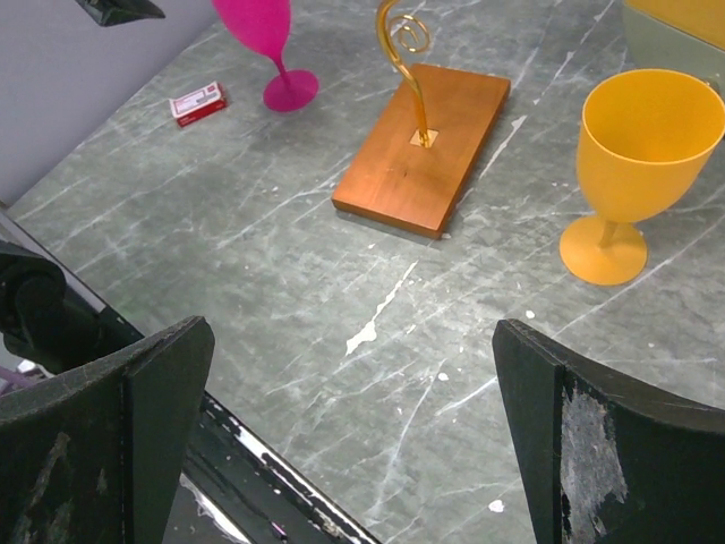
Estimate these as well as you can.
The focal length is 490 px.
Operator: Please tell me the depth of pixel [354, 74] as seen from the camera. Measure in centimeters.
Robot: 62.6 centimeters.
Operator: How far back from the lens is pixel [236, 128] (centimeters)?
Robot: 62.2 centimeters.
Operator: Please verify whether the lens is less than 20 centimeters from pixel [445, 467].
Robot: No.
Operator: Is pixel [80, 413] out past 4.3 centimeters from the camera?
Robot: Yes.
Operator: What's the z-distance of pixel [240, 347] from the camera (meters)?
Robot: 0.473 meters.
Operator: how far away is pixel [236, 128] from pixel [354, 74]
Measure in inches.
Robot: 6.5 inches.
